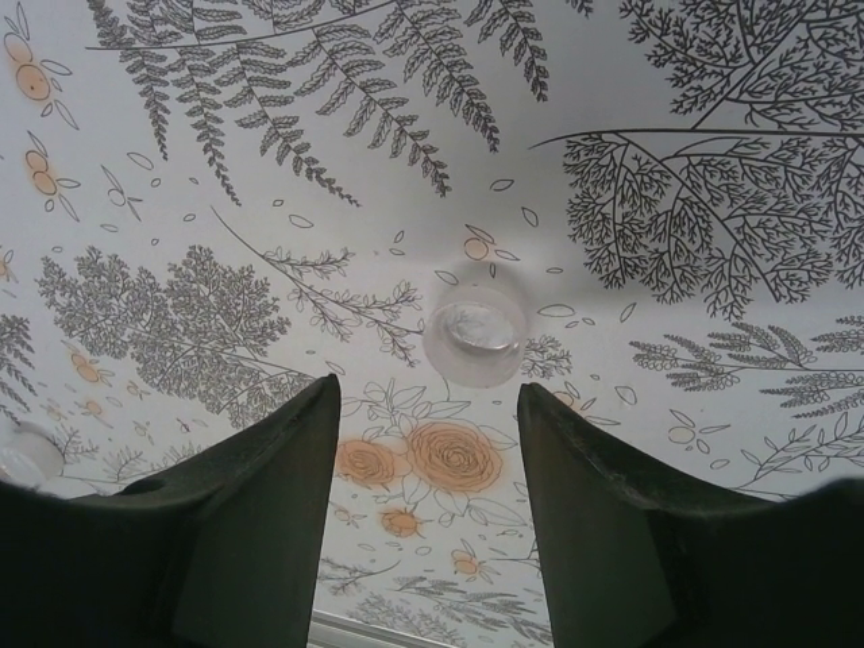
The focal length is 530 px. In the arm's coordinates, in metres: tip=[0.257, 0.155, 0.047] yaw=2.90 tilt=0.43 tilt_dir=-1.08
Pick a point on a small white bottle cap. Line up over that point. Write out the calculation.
Small white bottle cap: at (475, 331)
Spot straight below the gripper: (461, 324)
Error right in the picture ~ 0.006 m
Error up in the picture ~ -0.002 m
Picture right, in the arm's axes = (cos(yaw), sin(yaw)) = (cos(2.90), sin(2.90)) = (-0.971, 0.239)
Picture up, in the arm's axes = (-sin(yaw), cos(yaw)) = (-0.239, -0.971)
Move = error right * picture right + error up * picture up = 0.006 * (-0.971, 0.239) + (-0.002) * (-0.239, -0.971) = (-0.005, 0.003) m
Goal = tip + move = (0.257, 0.155) + (-0.005, 0.003) = (0.252, 0.158) m
Length of the move = sqrt((-0.005)**2 + 0.003**2) = 0.006 m
Lined up before the move (within 0.02 m)? 0.006 < 0.02, so yes
